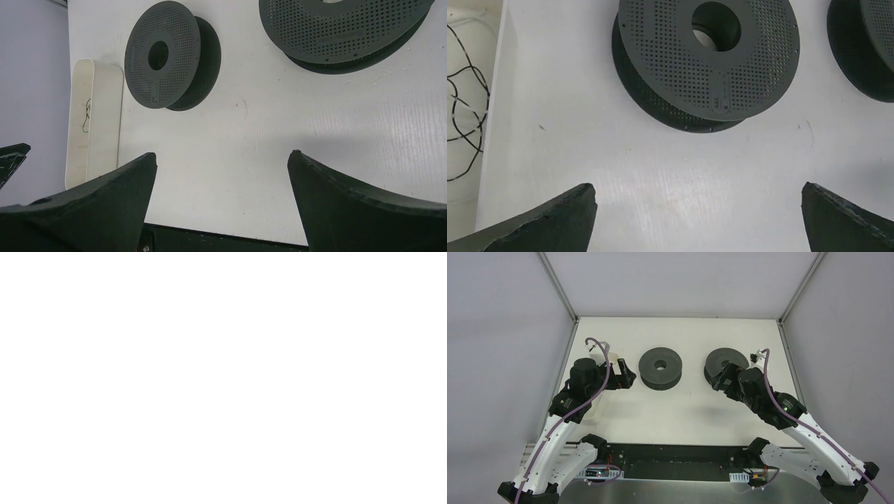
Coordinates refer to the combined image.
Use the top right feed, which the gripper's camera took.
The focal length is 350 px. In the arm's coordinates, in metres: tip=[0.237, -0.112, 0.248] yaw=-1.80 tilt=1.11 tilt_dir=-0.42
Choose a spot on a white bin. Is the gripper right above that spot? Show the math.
White bin: at (495, 72)
Spot straight below the gripper: (620, 213)
Gap right in the image ≈ -0.112 m
Gap up in the image ≈ 0.102 m
Image right, in the arm's axes = (cos(yaw), sin(yaw)) = (cos(-1.80), sin(-1.80)) = (-0.227, -0.974)
Image up, in the arm's axes = (-sin(yaw), cos(yaw)) = (0.974, -0.227)
Move = gap right × image right + gap up × image up = -0.112 × (-0.227, -0.974) + 0.102 × (0.974, -0.227) = (0.125, 0.086) m
New position = tip + move = (0.237, -0.112) + (0.125, 0.086) = (0.362, -0.026) m
Distance to move = √(0.125² + 0.086²) = 0.152 m
Lined up (within 0.02 m)? 0.152 ≥ 0.02, so no
